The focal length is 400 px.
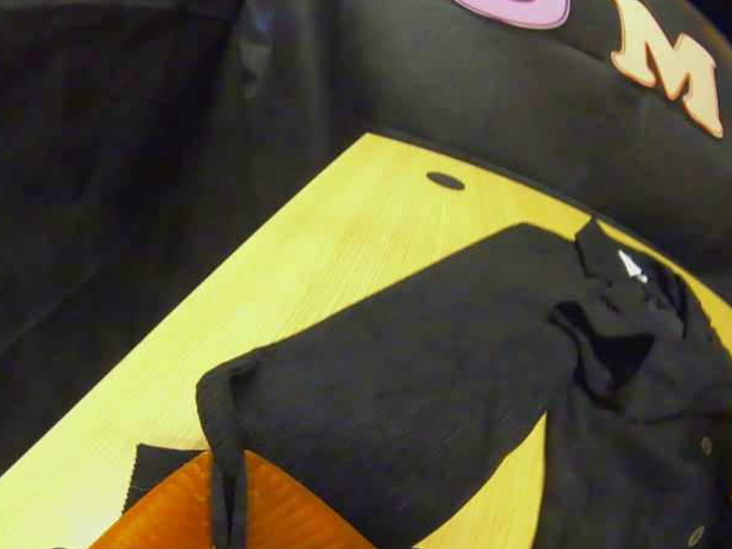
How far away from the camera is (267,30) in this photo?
614 mm

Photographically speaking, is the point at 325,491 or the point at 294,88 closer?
the point at 325,491

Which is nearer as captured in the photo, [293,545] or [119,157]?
[293,545]

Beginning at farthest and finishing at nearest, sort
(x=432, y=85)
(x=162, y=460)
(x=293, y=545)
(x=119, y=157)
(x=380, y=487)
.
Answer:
(x=432, y=85)
(x=119, y=157)
(x=380, y=487)
(x=162, y=460)
(x=293, y=545)

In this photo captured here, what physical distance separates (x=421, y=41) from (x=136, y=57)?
0.533m

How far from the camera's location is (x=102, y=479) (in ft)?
0.335

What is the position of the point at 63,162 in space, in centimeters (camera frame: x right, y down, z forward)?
(-27.7, -13.4, 27.1)

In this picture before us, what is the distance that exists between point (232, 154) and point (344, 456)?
72.2cm

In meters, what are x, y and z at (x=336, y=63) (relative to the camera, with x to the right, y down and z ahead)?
(-0.020, -0.491, 0.689)

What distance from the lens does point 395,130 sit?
0.741 metres

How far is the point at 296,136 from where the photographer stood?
789mm

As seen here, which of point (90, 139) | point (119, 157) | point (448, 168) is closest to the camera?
point (90, 139)

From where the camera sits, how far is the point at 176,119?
472 mm

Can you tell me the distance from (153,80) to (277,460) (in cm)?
48.2

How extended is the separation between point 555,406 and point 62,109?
18.63 inches

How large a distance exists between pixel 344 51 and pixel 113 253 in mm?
630

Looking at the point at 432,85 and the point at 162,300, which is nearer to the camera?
the point at 162,300

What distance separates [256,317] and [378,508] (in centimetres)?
12.9

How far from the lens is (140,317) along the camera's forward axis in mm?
485

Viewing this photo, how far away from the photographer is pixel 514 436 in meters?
0.180

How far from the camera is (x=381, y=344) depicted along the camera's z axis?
0.693ft

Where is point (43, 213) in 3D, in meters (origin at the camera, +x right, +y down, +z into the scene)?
(-0.294, -0.074, 0.262)

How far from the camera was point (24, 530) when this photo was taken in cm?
6.8
